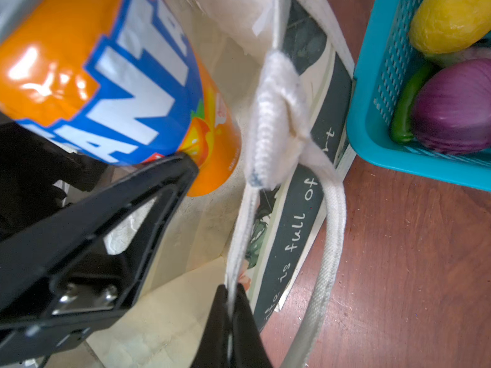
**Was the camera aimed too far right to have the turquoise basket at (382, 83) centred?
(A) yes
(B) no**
(B) no

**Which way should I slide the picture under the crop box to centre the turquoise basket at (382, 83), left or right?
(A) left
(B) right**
(A) left

